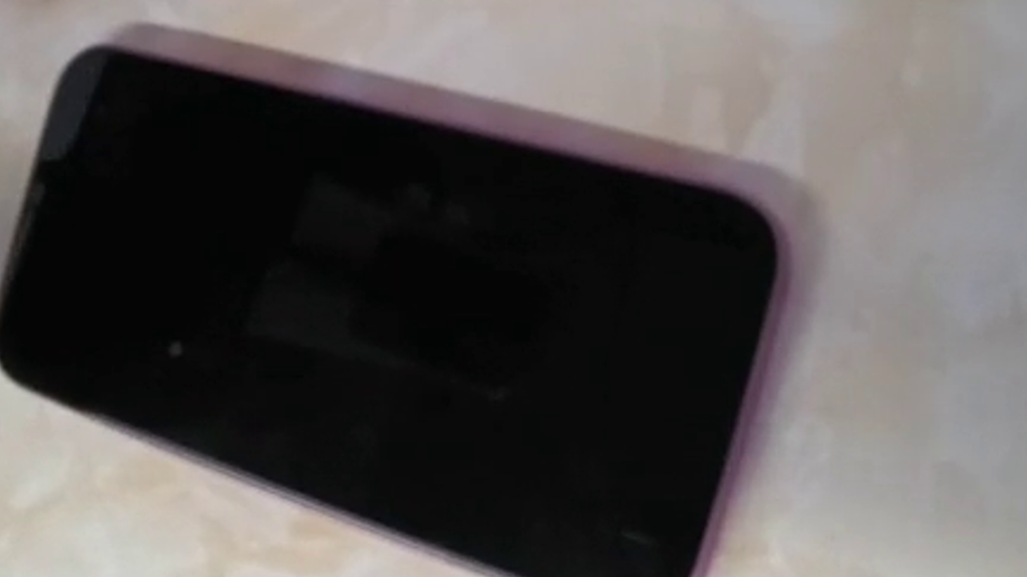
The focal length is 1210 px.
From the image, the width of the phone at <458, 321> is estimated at 7.5 centimetres.
